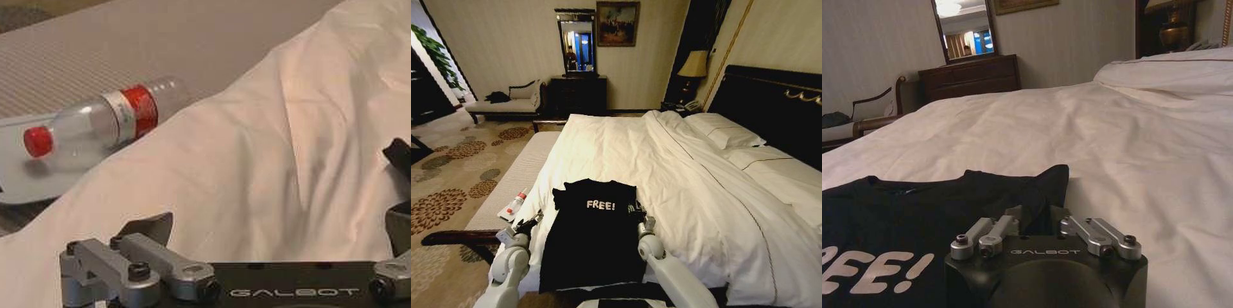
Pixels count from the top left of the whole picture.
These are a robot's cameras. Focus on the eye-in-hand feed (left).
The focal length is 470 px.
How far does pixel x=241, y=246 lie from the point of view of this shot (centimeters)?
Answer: 28.7 cm
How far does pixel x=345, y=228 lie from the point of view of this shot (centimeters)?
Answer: 35.2 cm
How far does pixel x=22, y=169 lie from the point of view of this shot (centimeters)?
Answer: 52.8 cm
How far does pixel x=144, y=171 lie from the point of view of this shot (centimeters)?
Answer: 30.3 cm
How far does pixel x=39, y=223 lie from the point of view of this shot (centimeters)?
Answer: 26.8 cm
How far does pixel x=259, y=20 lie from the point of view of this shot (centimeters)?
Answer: 106.0 cm
